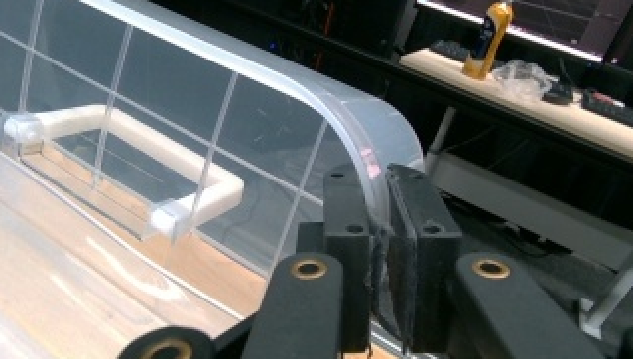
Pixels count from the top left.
Operator: Any idea how far the spot at (614, 96) is from the spot at (578, 10)?
A. 5cm B. 31cm C. 9cm D. 17cm
Robot: B.
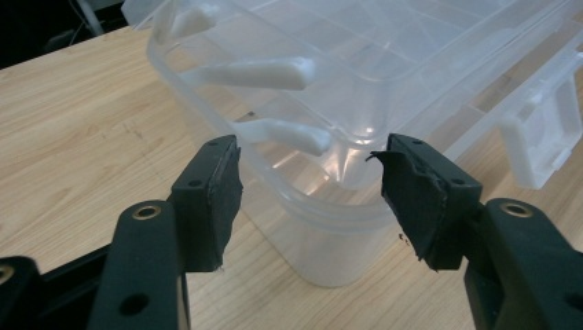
Operator: Any idea how far the spot at (94, 224) is from the spot at (395, 205)?
A. 13cm B. 37cm C. 22cm D. 8cm
Robot: C.
